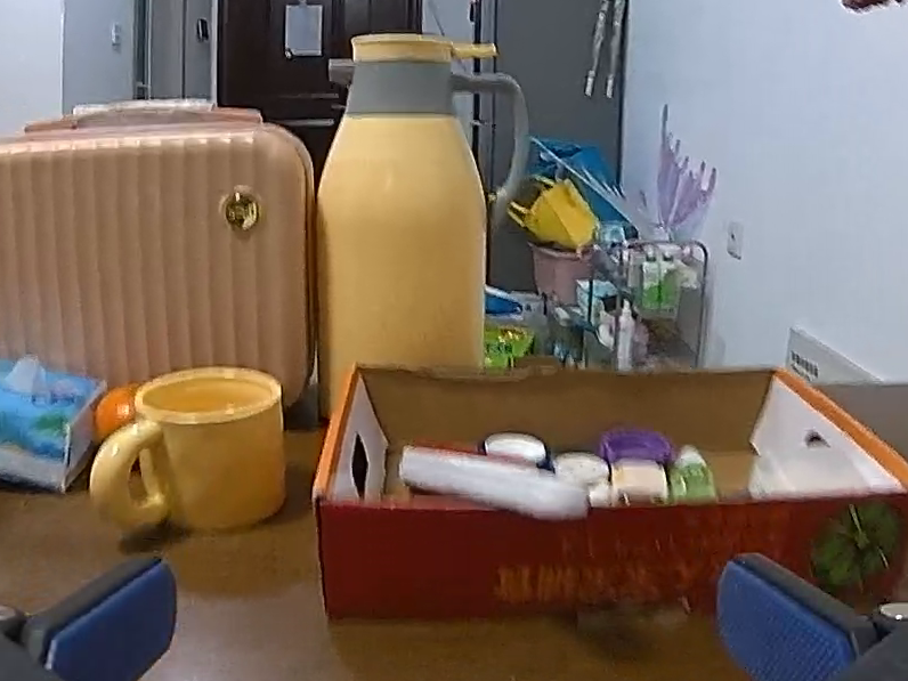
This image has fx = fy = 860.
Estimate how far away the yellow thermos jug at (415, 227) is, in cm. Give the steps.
True size ≈ 13.5 cm
Edge pixels: (317, 206), (484, 243)
Size in the image = √((484 - 317)² + (243 - 206)²) = 171 px
Depth = focal length × true size / size in the image = 860 × 13.5 / 171 = 67.9 cm
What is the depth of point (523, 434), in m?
0.633
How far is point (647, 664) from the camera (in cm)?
38.6
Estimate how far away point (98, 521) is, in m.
0.513
